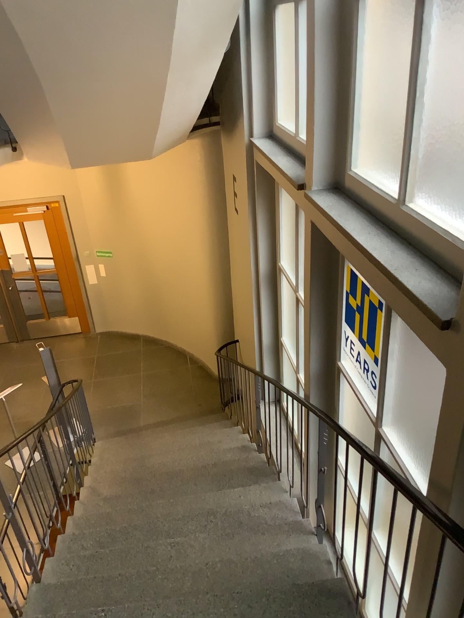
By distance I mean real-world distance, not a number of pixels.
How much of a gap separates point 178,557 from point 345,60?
2.84 m

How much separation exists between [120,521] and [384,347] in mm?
2203

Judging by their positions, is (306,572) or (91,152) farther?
(91,152)

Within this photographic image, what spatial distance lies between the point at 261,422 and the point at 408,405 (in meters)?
2.37

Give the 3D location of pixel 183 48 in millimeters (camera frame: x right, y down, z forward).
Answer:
(-273, -1466, 2955)

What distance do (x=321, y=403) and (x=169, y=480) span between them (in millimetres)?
1531

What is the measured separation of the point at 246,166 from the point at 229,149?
291 mm

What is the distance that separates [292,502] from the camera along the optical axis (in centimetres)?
345

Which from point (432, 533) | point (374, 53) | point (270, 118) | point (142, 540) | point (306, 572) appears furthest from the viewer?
point (270, 118)

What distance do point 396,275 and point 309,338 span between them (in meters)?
1.56

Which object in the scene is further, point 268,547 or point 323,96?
point 268,547

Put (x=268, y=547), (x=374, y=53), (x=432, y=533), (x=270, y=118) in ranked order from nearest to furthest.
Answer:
(x=432, y=533)
(x=374, y=53)
(x=268, y=547)
(x=270, y=118)

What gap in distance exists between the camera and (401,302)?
188cm

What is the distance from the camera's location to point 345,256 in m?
2.38

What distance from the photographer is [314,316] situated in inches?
130

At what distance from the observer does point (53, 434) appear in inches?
149

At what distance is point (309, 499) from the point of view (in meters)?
3.22

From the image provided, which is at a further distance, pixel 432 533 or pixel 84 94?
pixel 84 94

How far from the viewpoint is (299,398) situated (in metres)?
3.59

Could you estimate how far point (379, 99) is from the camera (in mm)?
2445

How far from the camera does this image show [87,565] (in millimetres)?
2971

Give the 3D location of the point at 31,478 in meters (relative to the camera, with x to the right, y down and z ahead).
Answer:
(-1.23, 1.08, 3.16)

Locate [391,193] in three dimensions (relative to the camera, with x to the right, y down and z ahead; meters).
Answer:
(0.74, -0.50, 2.37)
